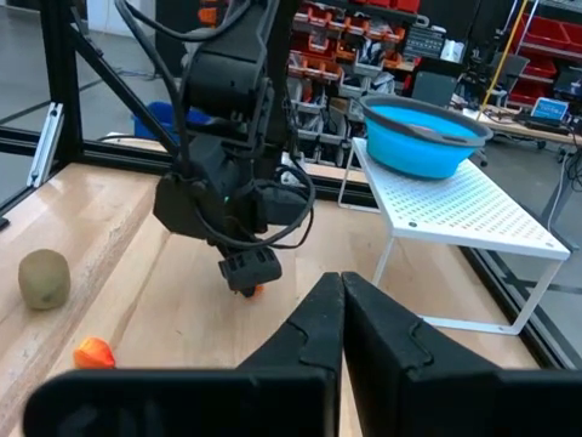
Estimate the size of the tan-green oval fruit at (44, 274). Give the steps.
Real size ≈ 6.4 cm
Opposite edges: (44, 249), (44, 308)
Size in pixels = 308 − 249 = 59 px
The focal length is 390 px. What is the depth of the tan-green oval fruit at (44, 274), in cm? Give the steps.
Distance from the camera = focal length × real size ÷ size in pixels = 390 × 6.4 ÷ 59 = 42.3 cm
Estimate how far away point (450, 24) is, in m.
3.911
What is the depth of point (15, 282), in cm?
44.2
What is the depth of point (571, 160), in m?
2.723
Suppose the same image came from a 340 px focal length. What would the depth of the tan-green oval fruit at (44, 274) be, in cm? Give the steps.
Distance from the camera = focal length × real size ÷ size in pixels = 340 × 6.4 ÷ 59 = 36.9 cm
